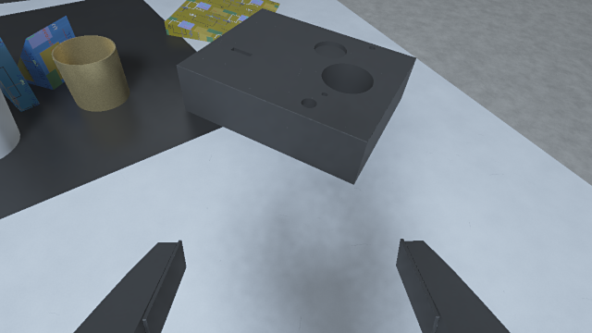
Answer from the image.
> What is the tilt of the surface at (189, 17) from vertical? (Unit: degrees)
82
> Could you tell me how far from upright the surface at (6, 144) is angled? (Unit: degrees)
8
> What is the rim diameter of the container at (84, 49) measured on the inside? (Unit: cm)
5.1
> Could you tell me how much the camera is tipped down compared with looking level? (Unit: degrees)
48
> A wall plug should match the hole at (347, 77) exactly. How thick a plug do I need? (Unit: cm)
4.9
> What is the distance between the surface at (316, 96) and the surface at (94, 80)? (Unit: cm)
20.3
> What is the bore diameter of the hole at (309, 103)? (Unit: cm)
1.3
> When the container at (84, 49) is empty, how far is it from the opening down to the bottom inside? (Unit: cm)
4.4
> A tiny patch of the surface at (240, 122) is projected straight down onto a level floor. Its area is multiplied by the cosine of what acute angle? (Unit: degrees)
90
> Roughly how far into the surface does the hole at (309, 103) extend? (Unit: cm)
0.6
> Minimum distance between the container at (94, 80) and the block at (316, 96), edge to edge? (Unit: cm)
6.2
